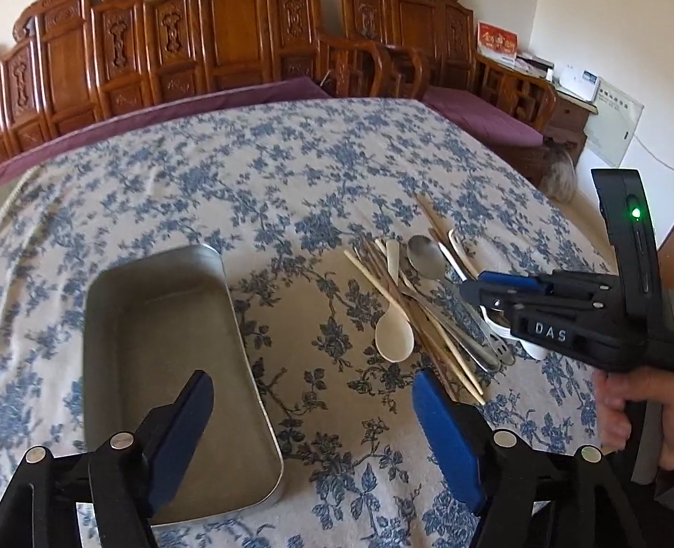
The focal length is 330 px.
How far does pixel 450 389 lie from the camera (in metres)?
0.247

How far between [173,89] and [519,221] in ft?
4.138

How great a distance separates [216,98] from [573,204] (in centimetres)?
188.9

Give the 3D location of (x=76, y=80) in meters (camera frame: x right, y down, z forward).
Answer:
(-1.010, -0.796, 0.820)

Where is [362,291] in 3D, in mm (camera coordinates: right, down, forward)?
(24, 16, 311)

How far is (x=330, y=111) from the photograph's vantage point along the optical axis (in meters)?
0.640

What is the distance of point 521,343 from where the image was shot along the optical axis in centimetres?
28.3

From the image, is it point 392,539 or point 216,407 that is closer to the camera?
point 392,539

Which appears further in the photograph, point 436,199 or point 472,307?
point 436,199

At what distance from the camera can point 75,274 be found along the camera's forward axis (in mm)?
292

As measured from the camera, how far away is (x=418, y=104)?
750 mm

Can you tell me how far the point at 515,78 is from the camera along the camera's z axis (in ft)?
3.655

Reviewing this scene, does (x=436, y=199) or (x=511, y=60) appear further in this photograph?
(x=511, y=60)

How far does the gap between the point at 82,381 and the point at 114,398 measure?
46 millimetres

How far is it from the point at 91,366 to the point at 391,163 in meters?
0.473

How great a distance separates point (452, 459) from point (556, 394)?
250 mm

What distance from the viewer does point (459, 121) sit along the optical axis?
94.3 cm

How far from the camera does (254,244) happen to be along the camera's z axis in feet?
1.124

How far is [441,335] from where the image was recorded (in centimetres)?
28.1

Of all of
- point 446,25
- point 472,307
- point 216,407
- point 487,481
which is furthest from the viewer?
point 446,25

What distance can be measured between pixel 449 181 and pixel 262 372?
392 millimetres

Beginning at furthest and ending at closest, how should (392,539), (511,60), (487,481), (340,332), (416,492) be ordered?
(511,60) → (340,332) → (416,492) → (392,539) → (487,481)

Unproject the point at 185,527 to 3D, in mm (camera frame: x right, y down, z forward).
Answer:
(-99, 170, 154)
